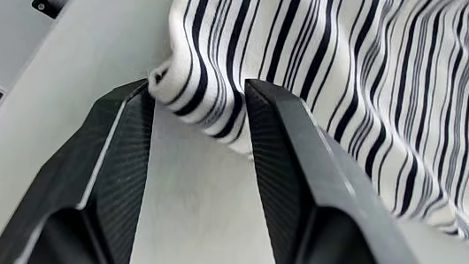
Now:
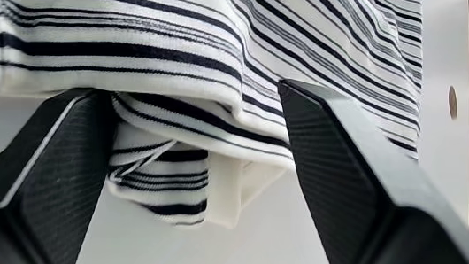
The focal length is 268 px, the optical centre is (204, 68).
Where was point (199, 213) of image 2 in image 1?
moved
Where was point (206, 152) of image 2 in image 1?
moved
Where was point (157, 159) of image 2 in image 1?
moved
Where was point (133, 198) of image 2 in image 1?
moved
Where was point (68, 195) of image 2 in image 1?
on the gripper
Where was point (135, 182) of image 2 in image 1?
moved
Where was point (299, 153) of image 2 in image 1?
on the gripper
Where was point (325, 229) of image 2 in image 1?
on the gripper
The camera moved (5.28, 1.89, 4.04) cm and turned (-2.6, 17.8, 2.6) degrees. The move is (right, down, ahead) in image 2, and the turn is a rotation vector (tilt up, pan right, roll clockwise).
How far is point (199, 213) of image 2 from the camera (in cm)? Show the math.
Match in image 1: it moved, so can't triangulate
Estimated depth: about 9.1 cm
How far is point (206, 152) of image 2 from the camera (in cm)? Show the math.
Match in image 1: it moved, so can't triangulate
Estimated depth: about 9.4 cm
